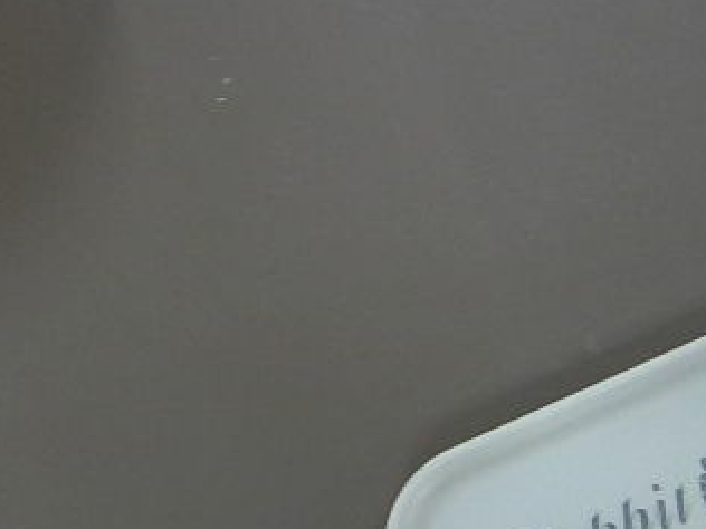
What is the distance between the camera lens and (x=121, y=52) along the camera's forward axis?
35.9 centimetres

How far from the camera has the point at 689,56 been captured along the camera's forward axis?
379 millimetres

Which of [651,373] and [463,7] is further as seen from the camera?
[463,7]

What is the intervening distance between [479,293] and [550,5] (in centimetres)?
11.0

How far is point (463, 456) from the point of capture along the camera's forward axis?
340 mm

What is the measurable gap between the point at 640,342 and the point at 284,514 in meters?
0.133

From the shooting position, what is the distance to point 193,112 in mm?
358

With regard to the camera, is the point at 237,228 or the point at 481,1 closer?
the point at 237,228

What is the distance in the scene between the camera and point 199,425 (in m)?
0.339

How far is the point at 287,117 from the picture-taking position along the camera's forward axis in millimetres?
361

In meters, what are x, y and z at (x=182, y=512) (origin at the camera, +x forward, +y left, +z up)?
(0.334, 0.055, -0.079)

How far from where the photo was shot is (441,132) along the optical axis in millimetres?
365

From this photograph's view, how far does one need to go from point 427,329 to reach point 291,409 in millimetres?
53

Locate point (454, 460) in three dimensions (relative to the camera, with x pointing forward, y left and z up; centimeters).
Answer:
(34.0, -3.3, -6.3)

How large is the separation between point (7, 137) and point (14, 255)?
0.042 meters

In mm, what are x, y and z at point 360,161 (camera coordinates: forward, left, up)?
(360, -3, 36)

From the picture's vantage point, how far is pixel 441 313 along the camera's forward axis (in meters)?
0.354

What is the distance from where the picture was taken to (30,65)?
35.5cm

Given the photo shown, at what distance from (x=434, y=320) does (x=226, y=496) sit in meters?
0.090

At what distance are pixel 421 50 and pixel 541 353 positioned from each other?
0.115 m
